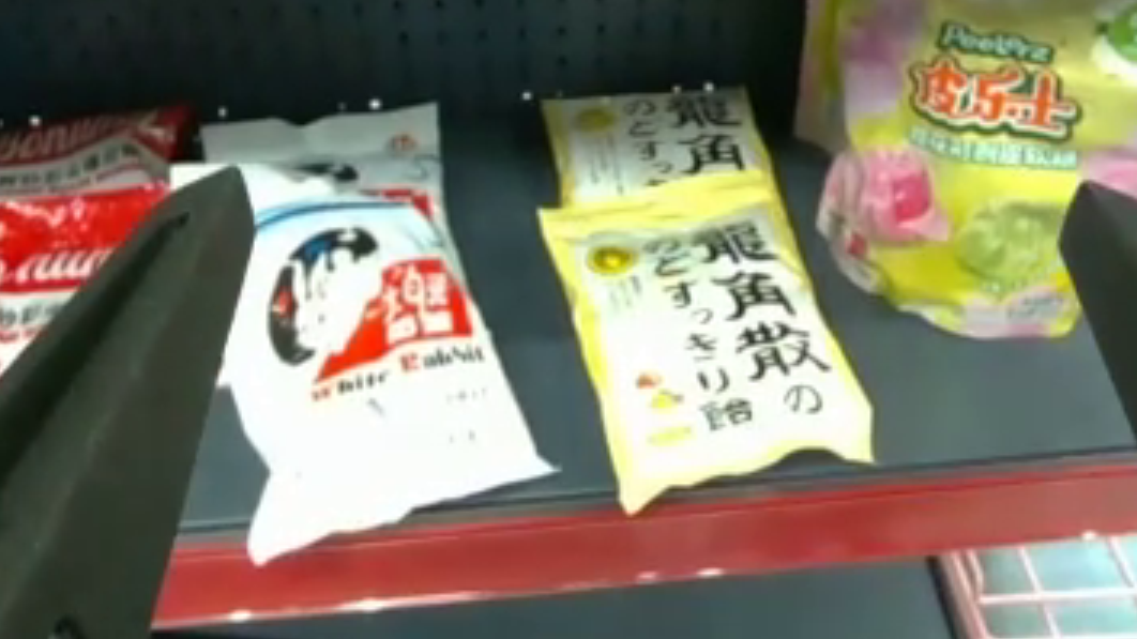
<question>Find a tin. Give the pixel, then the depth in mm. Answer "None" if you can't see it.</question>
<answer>None</answer>
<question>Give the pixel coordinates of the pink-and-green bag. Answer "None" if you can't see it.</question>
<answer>994,30</answer>
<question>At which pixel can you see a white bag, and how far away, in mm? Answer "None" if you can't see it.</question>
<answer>348,358, 477 millimeters</answer>
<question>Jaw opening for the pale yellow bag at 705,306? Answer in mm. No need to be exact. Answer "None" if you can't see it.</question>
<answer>117 millimeters</answer>
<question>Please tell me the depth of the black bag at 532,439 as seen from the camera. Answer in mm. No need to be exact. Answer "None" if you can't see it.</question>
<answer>None</answer>
